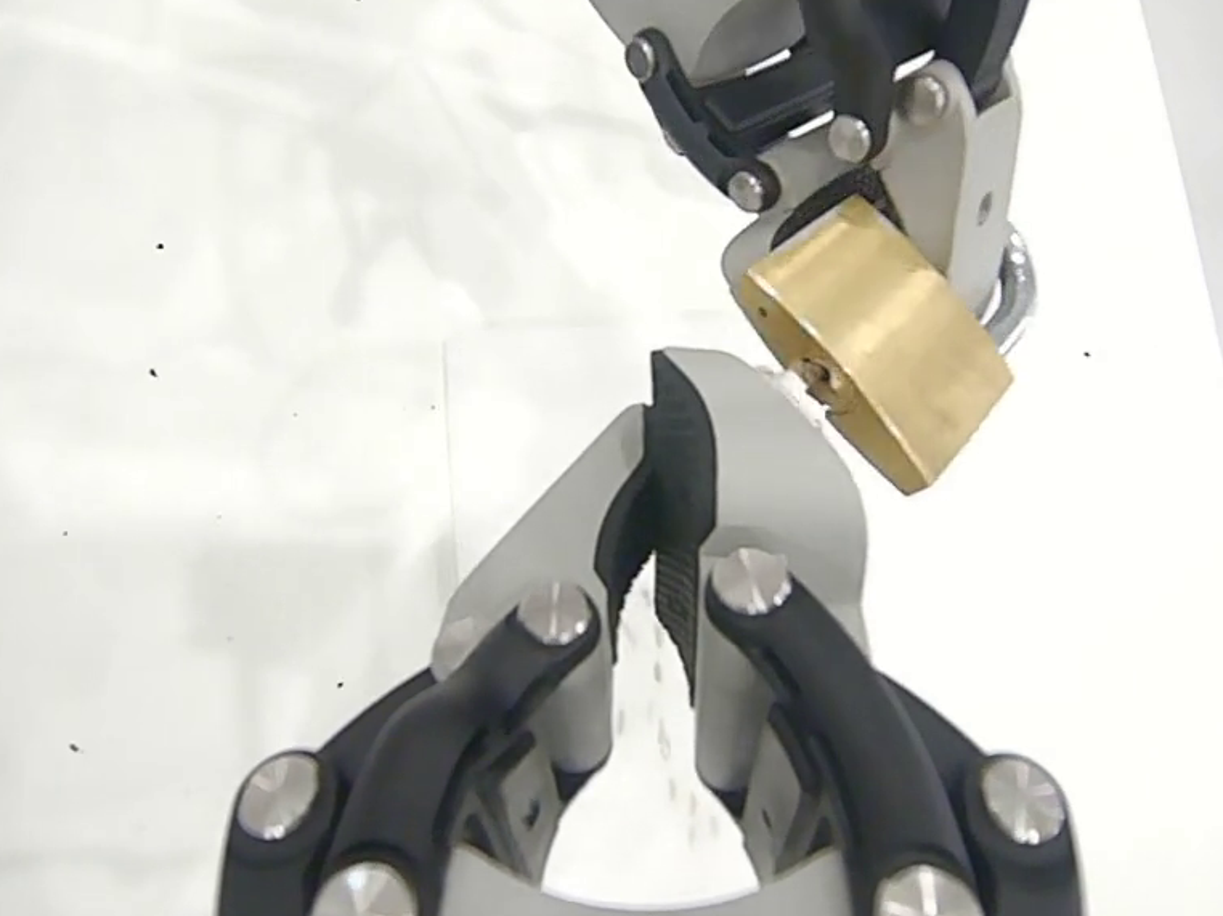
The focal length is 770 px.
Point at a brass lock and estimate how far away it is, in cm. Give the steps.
Pixel: (845, 300)
Endpoints: (793, 240), (967, 441)
Span in the image = sqrt((967 - 793)^2 + (441 - 240)^2) = 266 px
Real span: about 4.5 cm
Depth = focal length * real span / span in the image = 770 * 4.5 / 266 = 13.0 cm
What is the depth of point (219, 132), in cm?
30.1
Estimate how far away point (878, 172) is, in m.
0.136
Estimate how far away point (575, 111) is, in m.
0.340
